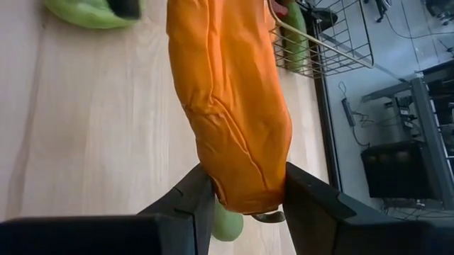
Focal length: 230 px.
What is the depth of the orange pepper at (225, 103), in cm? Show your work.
True size ≈ 3.0 cm
Opposite edges: (185, 112), (281, 92)
Size in the image = √((281 - 185)² + (112 - 92)²) = 98 px
Depth = focal length × true size / size in the image = 230 × 3.0 / 98 = 7.0 cm
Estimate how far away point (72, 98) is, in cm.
24.9
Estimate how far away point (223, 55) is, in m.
0.07
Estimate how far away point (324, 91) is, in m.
0.52
